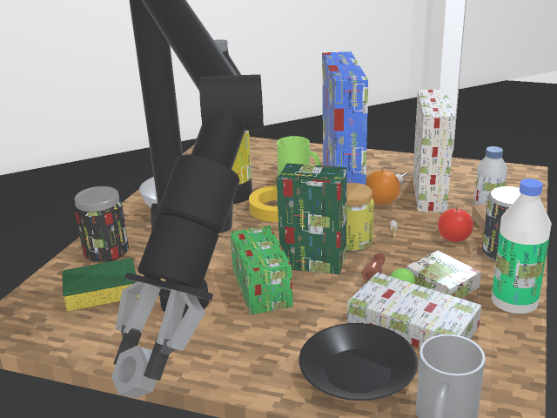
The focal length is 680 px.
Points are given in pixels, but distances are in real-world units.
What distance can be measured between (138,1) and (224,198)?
1.026 feet

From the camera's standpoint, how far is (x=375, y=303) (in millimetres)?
964

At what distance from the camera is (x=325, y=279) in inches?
42.99

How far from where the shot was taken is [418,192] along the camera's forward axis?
128.8cm

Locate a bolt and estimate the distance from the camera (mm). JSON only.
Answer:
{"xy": [373, 266], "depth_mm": 1064}

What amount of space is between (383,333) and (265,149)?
76.0 cm

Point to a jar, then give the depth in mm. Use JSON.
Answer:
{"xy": [101, 224], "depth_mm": 1131}

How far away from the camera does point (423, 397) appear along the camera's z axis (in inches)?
31.08

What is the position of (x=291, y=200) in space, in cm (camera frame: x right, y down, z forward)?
(2.1, -1.3, 106.4)

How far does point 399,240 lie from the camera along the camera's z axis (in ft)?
3.92

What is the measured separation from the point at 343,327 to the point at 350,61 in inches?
20.38

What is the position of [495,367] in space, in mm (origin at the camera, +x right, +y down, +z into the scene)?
(288, 210, 887)

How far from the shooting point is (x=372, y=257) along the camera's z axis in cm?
114.8

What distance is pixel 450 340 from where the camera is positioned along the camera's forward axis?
81.3 centimetres

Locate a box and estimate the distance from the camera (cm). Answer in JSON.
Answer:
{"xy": [345, 114], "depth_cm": 114.7}

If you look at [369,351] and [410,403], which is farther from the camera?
[369,351]

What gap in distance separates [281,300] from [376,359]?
18.1 cm

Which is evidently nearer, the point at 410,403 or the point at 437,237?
the point at 410,403

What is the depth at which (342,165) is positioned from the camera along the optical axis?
118.9 cm
